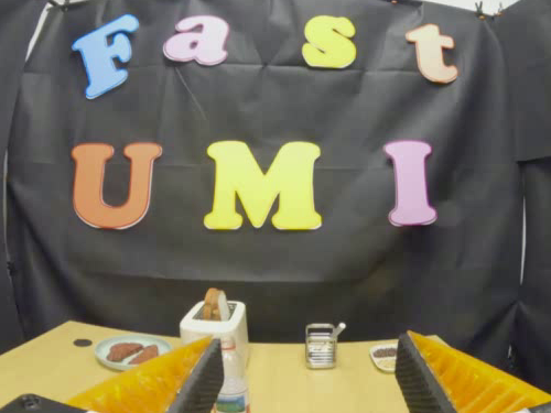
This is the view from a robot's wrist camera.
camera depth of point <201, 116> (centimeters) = 114.4
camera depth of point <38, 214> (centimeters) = 109.0
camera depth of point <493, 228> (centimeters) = 103.1
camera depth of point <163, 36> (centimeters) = 119.2
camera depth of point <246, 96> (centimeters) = 115.2
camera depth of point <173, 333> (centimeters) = 102.6
